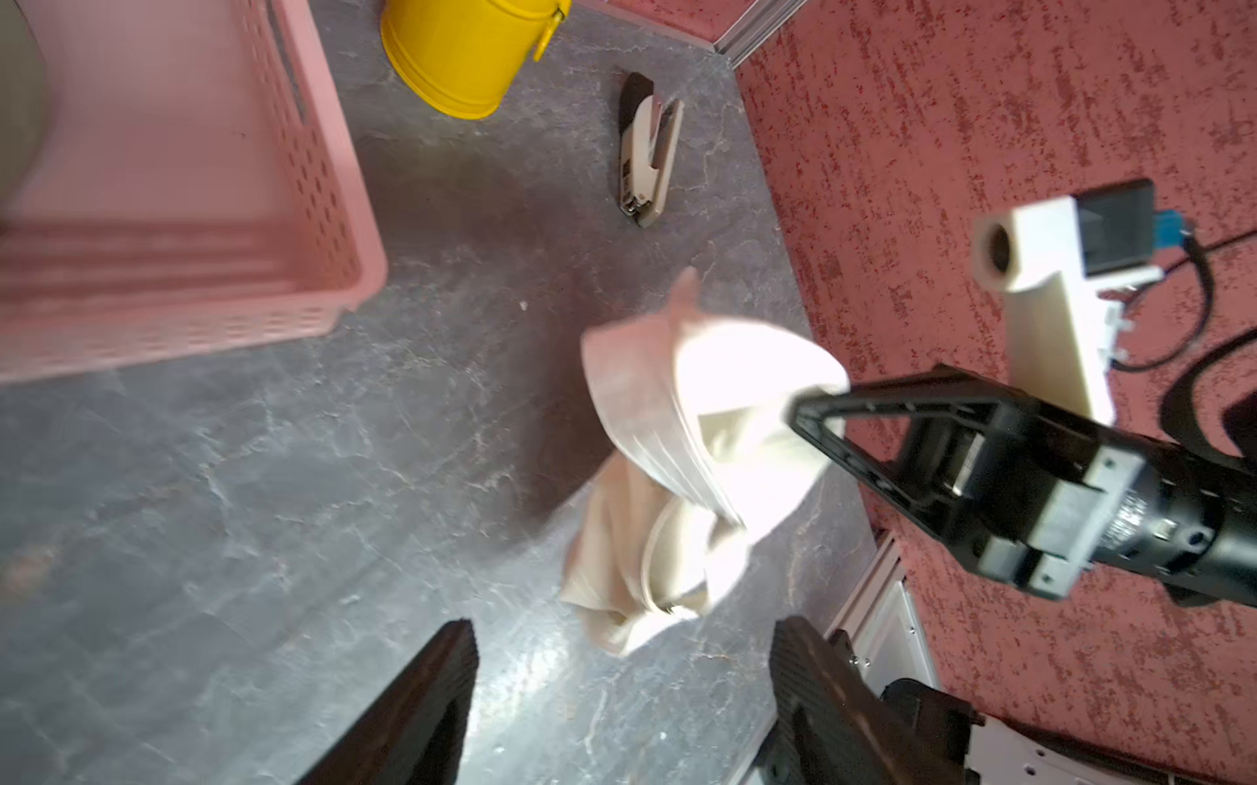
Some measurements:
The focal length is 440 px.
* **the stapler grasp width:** 5.6 centimeters
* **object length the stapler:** 13.4 centimeters
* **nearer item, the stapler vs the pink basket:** the pink basket
